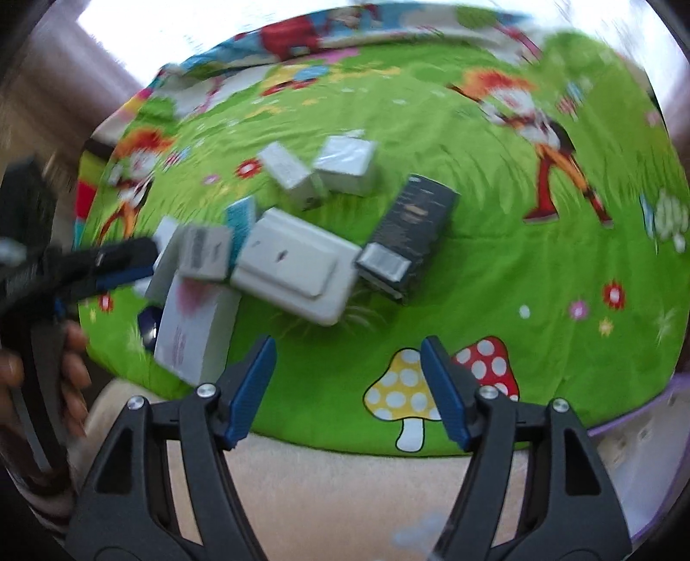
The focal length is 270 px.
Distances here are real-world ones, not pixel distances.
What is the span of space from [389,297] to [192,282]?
0.539 feet

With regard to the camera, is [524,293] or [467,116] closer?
[524,293]

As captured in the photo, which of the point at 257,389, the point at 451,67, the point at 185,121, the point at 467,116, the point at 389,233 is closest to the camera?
the point at 257,389

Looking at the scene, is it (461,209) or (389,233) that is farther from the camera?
(461,209)

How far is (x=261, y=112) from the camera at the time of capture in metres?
0.318

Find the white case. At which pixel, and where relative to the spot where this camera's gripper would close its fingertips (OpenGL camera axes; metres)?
(298, 263), offset (-0.036, 0.040, -0.051)

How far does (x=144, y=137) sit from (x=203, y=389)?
1.702ft

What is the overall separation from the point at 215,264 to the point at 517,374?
0.240m

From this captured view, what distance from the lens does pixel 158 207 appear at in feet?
1.010

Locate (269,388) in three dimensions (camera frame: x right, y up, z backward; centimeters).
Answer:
(-6.4, -9.7, -19.3)

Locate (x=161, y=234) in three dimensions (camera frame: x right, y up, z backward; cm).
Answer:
(-19.3, 3.5, -22.1)

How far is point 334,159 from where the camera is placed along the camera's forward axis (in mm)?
206

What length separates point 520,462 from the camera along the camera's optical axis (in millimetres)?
128

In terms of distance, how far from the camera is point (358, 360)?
18.7cm

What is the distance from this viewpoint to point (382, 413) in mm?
169

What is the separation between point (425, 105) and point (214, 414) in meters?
0.328

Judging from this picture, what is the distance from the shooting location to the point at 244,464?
14.3 centimetres

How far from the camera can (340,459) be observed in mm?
156

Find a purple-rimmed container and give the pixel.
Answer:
(647, 432)
